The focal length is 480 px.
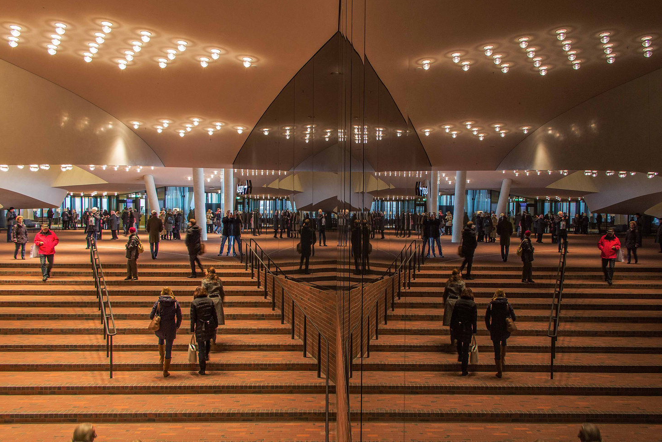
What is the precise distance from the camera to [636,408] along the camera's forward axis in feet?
20.6

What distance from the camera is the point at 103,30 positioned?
9.54 metres

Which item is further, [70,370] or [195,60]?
[195,60]

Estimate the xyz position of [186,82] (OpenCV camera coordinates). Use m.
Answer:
(-3.74, -3.58, 12.65)

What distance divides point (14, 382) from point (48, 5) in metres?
6.38

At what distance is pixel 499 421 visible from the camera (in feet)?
21.1

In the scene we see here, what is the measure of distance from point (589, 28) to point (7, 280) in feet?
46.5

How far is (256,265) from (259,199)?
2560 mm

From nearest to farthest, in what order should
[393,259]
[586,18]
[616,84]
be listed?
[586,18], [616,84], [393,259]

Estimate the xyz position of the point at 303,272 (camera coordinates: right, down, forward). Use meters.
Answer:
(-0.60, 1.16, 10.90)

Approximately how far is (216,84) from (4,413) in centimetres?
869

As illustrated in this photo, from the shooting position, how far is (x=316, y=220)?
11155 mm

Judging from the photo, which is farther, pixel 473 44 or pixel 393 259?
pixel 393 259

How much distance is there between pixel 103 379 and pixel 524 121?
11492 mm

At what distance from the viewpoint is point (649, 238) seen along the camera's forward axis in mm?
10455

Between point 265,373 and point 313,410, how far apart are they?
161 cm

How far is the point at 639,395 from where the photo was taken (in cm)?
671

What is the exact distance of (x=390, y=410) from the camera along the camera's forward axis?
700 cm

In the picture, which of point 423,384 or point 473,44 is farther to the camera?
point 473,44

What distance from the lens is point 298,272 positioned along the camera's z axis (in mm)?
11056

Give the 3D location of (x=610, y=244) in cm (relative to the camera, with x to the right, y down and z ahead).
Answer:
(601, 51, 1022)

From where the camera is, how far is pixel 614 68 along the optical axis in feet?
24.5

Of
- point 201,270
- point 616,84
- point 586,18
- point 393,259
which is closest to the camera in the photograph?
point 586,18
